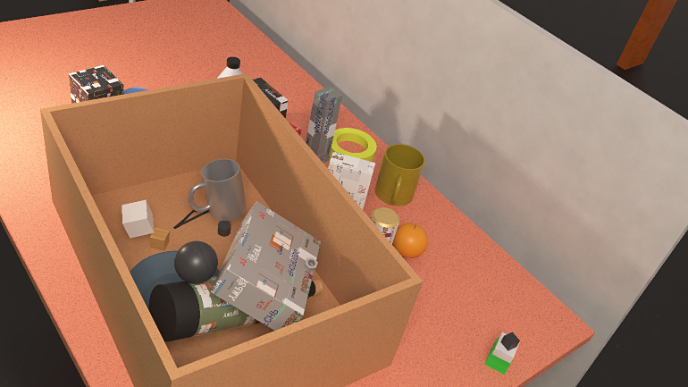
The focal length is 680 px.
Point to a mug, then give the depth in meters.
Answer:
(397, 179), 1.450 meters

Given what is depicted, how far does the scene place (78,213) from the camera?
3.648 feet

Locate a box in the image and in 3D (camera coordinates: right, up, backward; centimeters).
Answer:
[323,121], at (-4.3, 15.3, -146.8)

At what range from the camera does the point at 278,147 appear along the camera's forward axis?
4.318 ft

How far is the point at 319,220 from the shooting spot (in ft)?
4.090

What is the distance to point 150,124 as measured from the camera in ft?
4.325

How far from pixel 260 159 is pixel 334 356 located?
1.648 feet

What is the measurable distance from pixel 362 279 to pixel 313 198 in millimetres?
180

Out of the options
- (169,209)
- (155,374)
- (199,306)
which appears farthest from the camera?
(169,209)

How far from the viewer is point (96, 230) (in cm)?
101.1

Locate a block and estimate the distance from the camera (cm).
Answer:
(510,341), 117.2 cm

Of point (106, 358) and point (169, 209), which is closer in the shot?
point (106, 358)

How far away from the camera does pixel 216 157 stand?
57.95 inches

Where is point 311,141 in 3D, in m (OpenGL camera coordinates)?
(-0.073, 0.115, -1.521)

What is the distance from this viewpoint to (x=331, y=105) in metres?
1.451

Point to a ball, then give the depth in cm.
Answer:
(196, 262), 102.8 cm

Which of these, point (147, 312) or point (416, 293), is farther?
point (416, 293)

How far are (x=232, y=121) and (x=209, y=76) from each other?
1.203 ft

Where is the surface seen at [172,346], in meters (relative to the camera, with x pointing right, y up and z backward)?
(-0.284, -0.252, -1.129)

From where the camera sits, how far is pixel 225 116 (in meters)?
1.410

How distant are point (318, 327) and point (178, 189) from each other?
1.913ft
